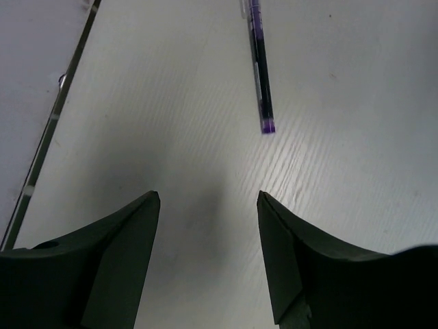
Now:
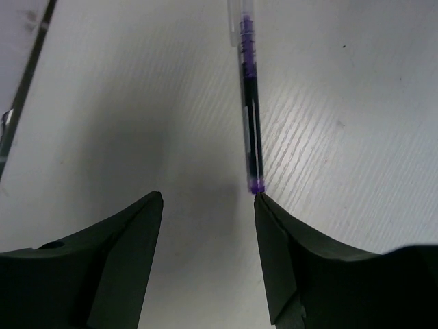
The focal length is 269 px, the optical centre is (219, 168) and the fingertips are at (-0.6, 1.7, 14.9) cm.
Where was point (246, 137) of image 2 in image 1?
[257, 88]
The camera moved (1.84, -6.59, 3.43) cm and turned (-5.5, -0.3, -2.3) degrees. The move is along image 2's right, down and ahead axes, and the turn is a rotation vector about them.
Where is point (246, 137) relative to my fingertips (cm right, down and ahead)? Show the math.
In image 1: (257, 88)
Lens distortion: small
With the camera's turn undone = (257, 88) rotated by (5.5, 0.3, 2.3) degrees = (264, 61)
Shift in y = 61 - 137 = -76 px
Pixels from centre = 61 - 168 = -107 px
Depth = (focal length · move down - pixels from centre · move ahead) / shift = (269 · (-6.59) - (-107) · 3.43) / (-76) = (-1772.71 - (-367.01)) / (-76) = -1405.7 / (-76) = 18.5 cm
Right of the camera = (x - centre x) · depth / focal length = (246 - 219) · 18.5 / 269 = 1.9 cm
Down from the camera = (y - centre y) · depth / focal length = (137 - 168) · 18.5 / 269 = -2.1 cm
From the fingertips = (right, down, depth) - fingertips = (1.9, -2.1, 18.5) - (-0.6, 1.7, 14.9) = (2.5, -3.8, 3.6) cm
Between the fingers? no
